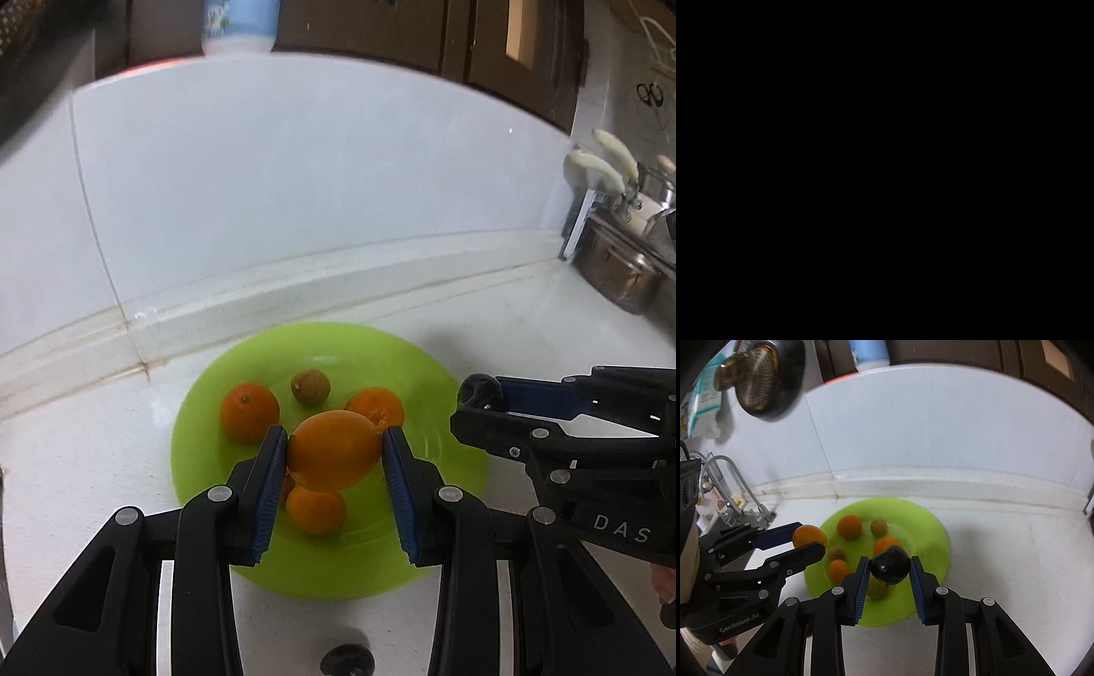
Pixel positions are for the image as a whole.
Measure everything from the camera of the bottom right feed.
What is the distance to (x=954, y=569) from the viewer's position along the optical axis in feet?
0.660

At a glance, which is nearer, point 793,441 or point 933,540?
point 933,540

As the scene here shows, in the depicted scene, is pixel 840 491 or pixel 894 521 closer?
pixel 894 521

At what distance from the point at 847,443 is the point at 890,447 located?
0.082 meters

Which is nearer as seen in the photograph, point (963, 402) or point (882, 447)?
point (963, 402)

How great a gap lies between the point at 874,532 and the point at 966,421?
23.1cm

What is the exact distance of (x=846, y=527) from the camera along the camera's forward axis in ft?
0.795

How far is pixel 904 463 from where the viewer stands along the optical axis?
28.2 cm

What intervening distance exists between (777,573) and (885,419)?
0.251 metres

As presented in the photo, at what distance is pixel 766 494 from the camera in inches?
16.26

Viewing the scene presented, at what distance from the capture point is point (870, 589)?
0.176m

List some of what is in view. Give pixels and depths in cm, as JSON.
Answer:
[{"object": "white speckled countertop", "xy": [1003, 546], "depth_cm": 20.6}, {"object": "round lime-green plastic plate", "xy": [927, 520], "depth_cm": 24.4}, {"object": "dark fruit", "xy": [890, 564], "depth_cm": 10.6}]

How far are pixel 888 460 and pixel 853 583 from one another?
248mm

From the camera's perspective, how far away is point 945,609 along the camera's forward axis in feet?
0.198

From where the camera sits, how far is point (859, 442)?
0.264 metres

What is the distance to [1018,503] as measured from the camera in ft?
0.844

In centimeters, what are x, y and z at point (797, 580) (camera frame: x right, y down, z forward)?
(-15.3, 10.5, 22.0)

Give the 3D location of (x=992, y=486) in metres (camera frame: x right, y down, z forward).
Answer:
(0.195, -0.060, 0.253)
